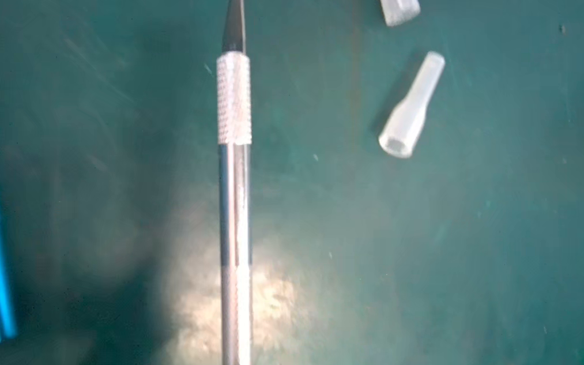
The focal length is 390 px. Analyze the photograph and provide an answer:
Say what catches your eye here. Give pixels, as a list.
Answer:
- silver knife (234, 184)

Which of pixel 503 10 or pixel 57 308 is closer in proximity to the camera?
pixel 57 308

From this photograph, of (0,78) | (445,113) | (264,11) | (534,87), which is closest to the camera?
(0,78)

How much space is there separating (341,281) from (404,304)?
3.4 cm

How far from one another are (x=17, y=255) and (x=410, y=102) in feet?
0.477

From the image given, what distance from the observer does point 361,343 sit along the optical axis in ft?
0.513

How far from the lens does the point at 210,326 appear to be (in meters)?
0.123

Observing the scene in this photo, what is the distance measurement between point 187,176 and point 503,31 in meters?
0.169

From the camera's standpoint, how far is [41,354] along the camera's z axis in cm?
9.8

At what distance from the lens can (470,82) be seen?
0.611 ft

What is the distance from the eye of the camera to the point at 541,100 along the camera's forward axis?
8.44 inches

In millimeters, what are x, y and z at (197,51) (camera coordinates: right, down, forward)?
(-30, -39, 118)

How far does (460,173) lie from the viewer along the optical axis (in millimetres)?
184

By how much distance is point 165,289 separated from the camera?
11.5 centimetres

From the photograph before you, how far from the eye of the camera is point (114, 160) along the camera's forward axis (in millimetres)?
106

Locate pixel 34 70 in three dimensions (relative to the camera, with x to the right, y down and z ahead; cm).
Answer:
(-6.9, -2.8, 9.4)

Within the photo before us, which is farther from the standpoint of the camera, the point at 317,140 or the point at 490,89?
the point at 490,89

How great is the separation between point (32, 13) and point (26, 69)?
0.047 feet
